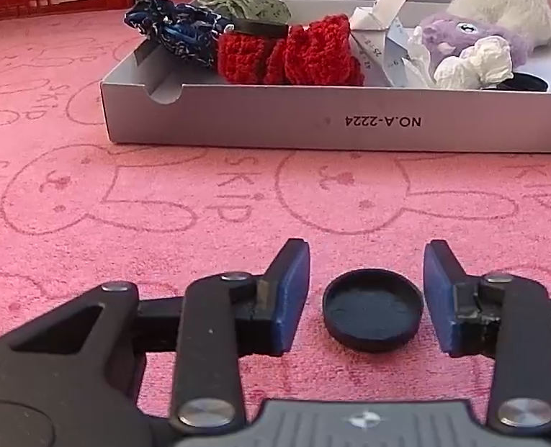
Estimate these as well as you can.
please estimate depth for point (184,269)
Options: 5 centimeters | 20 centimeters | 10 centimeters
20 centimeters
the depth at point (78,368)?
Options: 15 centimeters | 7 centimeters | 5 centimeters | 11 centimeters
7 centimeters
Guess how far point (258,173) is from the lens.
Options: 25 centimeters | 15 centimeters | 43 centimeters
25 centimeters
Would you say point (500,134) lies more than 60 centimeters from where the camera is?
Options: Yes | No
No
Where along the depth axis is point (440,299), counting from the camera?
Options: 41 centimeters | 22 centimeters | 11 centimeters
11 centimeters
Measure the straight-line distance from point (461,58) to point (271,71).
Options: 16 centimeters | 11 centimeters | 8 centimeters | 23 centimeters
11 centimeters
